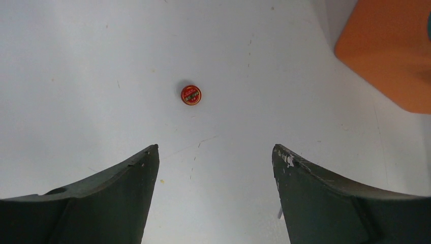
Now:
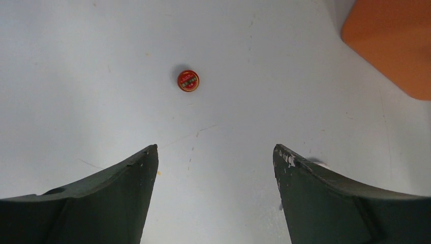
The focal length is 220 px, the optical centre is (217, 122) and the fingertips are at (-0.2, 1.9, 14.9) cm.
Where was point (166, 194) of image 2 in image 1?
[169, 201]
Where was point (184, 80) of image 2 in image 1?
[187, 95]
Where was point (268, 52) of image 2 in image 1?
[266, 68]
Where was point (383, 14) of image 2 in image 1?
[373, 34]
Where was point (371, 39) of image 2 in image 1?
[362, 57]
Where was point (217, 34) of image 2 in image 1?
[219, 52]
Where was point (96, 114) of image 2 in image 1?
[103, 124]
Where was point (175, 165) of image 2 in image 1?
[178, 174]
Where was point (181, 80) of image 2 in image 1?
[184, 94]
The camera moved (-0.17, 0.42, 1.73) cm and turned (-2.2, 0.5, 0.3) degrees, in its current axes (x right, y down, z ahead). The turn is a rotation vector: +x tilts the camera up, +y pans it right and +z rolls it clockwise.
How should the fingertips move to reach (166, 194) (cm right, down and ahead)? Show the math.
In image 1: (169, 201)
Lens distortion: small
With the camera's turn undone = (169, 201) rotated by (2.2, -0.5, -0.3) degrees = (168, 192)
Shift in x = 168 - 166 = 2 px, too small to triangulate
Estimated depth ≈ 28.3 cm
Right of the camera = (x - centre x) · depth / focal length = (166 - 217) · 28.3 / 220 = -6.6 cm
Down from the camera = (y - centre y) · depth / focal length = (194 - 122) · 28.3 / 220 = 9.3 cm
Offset = (right, down, depth) - fingertips = (-6.6, 9.3, 28.3) - (-0.2, 1.9, 14.9) = (-6.4, 7.4, 13.4) cm
Between the fingers? no
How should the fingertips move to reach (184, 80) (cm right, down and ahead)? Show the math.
In image 1: (187, 95)
Lens distortion: small
With the camera's turn undone = (187, 95) rotated by (2.2, -0.5, -0.3) degrees = (185, 87)
Shift in y = 87 - 80 = 7 px, too small to triangulate
Estimated depth ≈ 25.9 cm
Right of the camera = (x - centre x) · depth / focal length = (184 - 217) · 25.9 / 220 = -3.9 cm
Down from the camera = (y - centre y) · depth / focal length = (80 - 122) · 25.9 / 220 = -4.9 cm
Offset = (right, down, depth) - fingertips = (-3.9, -4.9, 25.9) - (-0.2, 1.9, 14.9) = (-3.7, -6.8, 11.0) cm
Between the fingers? no
